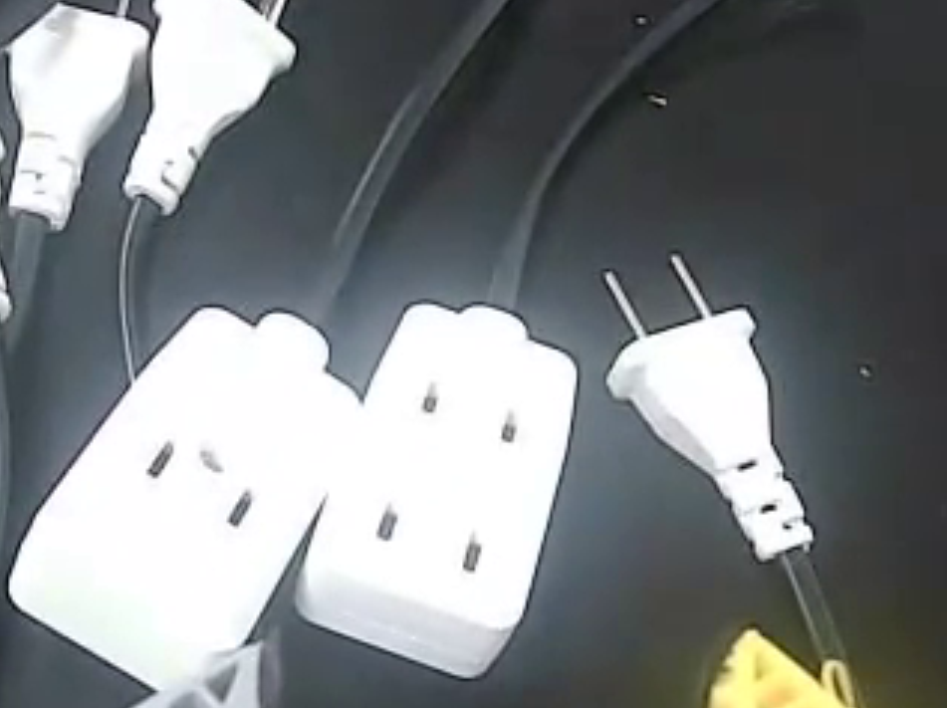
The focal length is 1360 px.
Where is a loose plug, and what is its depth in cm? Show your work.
Location: (697, 401)
Opposite edges: (649, 429), (770, 395)
Size in pixels = √((770 − 649)² + (429 − 395)²) = 126 px
True size ≈ 2.0 cm
Distance = focal length × true size / size in pixels = 1360 × 2.0 / 126 = 21.6 cm
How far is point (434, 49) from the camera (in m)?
0.26
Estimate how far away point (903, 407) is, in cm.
23.3
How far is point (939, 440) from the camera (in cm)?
23.0
